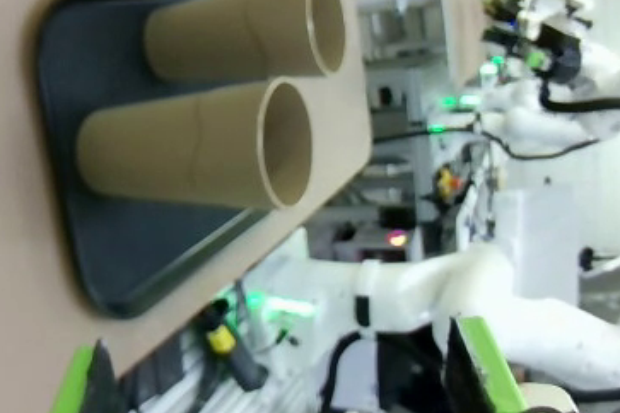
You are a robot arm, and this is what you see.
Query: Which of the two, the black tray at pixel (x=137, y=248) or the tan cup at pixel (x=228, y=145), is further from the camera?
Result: black tray
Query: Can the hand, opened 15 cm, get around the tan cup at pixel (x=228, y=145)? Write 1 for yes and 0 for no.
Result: 1
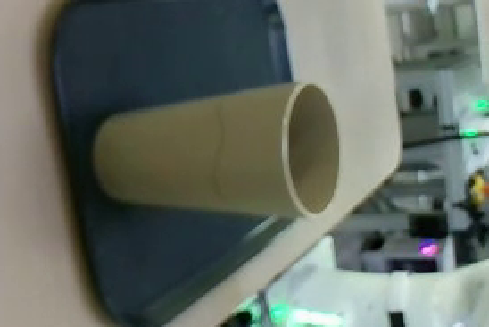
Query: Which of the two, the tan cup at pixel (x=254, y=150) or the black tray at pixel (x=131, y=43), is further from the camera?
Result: black tray
